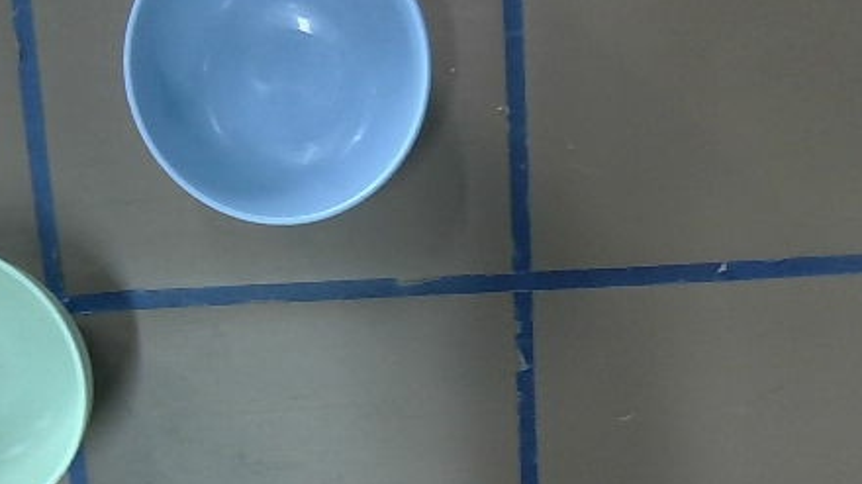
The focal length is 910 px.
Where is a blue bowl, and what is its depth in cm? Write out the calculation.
Position in the image: (279, 36)
Edges: (124, 64), (428, 64)
Apparent span = 428 − 124 = 304 px
Real span ≈ 13.4 cm
Distance from the camera = focal length × real span / apparent span = 910 × 13.4 / 304 = 40.1 cm
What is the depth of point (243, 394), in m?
0.479
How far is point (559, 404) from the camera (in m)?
0.475
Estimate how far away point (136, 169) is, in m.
0.461
